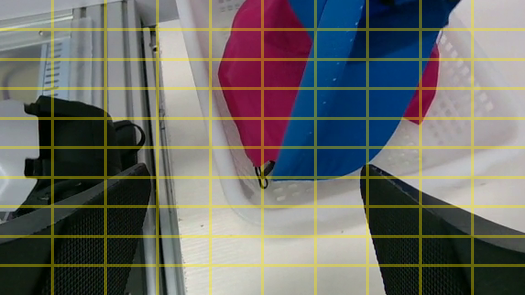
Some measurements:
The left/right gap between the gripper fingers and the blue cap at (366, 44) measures 2.9 inches right.
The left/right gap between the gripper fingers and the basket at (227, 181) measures 0.9 inches left.
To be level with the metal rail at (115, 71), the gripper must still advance 10.5 inches.
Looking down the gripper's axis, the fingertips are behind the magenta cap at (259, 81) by 5.8 inches.
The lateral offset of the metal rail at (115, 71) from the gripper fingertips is 7.2 inches left.
